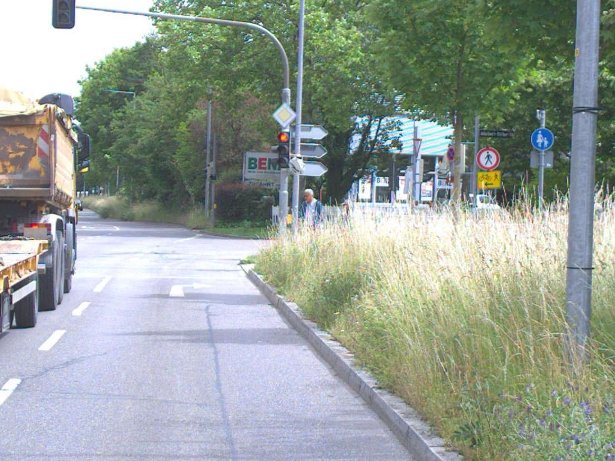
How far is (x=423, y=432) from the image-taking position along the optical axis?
11.8 metres

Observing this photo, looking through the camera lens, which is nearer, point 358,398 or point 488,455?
point 488,455

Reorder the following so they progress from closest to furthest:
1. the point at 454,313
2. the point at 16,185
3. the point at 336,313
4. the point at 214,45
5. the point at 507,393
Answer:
the point at 507,393 < the point at 454,313 < the point at 336,313 < the point at 16,185 < the point at 214,45

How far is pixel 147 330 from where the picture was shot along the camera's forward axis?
22.3m

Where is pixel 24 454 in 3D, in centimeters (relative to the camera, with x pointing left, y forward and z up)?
(172, 1162, -135)

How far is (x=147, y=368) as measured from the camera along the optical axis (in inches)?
684

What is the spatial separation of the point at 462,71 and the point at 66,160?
7.35 metres

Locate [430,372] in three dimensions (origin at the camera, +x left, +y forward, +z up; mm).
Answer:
(-789, 12410, -905)

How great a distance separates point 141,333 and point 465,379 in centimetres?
1060

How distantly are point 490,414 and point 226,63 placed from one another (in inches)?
2695

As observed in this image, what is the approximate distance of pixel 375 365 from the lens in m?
15.9

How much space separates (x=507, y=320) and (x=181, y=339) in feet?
25.1

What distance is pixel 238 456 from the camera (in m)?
11.6

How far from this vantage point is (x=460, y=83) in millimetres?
29896

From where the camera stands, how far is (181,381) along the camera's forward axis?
1622 cm

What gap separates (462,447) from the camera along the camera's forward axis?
1069 centimetres

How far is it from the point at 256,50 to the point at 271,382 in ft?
205

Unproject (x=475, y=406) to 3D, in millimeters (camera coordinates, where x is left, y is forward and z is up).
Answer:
(-862, 9897, -897)

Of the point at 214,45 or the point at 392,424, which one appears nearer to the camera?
the point at 392,424

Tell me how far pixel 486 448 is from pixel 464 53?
20023mm

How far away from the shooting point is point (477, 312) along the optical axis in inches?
556

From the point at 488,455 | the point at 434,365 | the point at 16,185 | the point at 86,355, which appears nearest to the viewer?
the point at 488,455

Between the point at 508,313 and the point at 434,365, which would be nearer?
the point at 434,365
